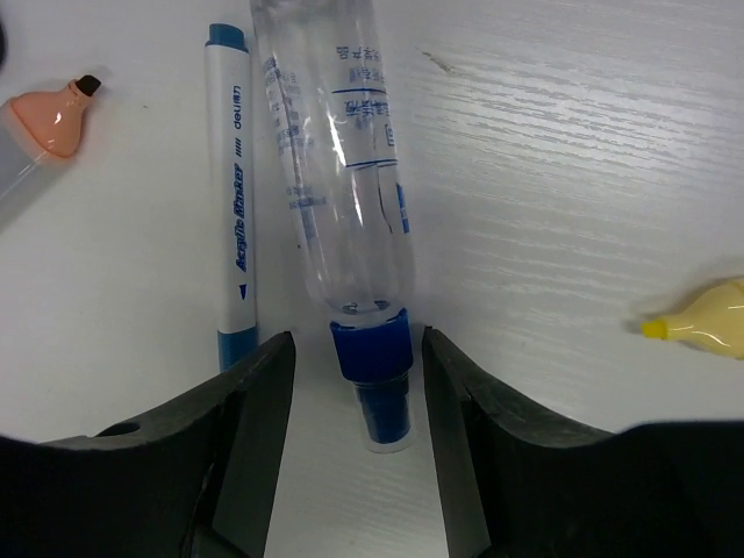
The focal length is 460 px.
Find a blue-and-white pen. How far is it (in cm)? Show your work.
Location: (226, 52)
Opposite edges: (215, 197), (251, 196)
Apparent span = √((251 - 215)² + (197 - 196)²) = 36 px
Actual span ≈ 1.1 cm
Depth = focal length · actual span / apparent span = 460 · 1.1 / 36 = 14.1 cm
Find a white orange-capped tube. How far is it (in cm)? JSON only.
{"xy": [40, 121], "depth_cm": 14.1}
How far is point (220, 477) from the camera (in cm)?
8.0
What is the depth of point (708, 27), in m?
0.12
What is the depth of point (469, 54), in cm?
13.0
